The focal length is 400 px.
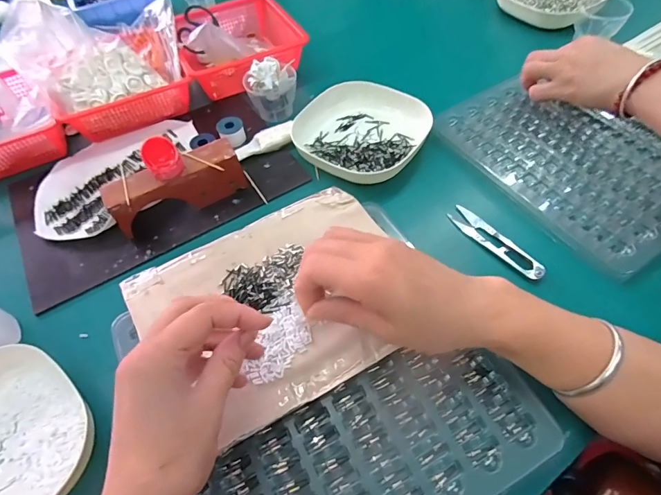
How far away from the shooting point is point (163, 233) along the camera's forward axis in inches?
16.49

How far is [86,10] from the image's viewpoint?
61.8 cm

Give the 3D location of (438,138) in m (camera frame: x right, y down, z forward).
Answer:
(0.122, -0.124, 0.459)

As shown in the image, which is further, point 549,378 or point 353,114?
point 353,114

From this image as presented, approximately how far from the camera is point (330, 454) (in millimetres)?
289

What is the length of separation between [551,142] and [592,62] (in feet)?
0.273

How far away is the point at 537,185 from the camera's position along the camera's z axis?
0.416 meters

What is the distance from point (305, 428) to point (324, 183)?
0.827ft

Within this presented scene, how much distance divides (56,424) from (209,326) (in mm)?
179

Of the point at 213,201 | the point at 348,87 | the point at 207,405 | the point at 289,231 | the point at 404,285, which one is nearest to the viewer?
the point at 207,405

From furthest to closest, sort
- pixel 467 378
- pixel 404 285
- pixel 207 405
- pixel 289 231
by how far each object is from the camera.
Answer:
pixel 289 231 → pixel 467 378 → pixel 404 285 → pixel 207 405

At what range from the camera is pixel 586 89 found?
0.421 m

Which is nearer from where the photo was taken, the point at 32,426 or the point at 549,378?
the point at 549,378

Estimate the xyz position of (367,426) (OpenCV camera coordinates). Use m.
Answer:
(0.027, 0.132, 0.296)

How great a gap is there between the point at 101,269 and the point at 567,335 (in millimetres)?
403

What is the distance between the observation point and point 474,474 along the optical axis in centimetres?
26.8

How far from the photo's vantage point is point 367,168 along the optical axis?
0.449 meters

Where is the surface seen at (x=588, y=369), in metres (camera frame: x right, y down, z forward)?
(0.167, 0.079, 0.260)

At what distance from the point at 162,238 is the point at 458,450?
0.331 metres

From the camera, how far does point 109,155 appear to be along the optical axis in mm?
490

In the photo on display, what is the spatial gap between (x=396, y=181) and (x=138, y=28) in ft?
1.324

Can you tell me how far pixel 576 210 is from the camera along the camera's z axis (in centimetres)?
39.5

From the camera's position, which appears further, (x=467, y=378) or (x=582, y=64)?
(x=582, y=64)
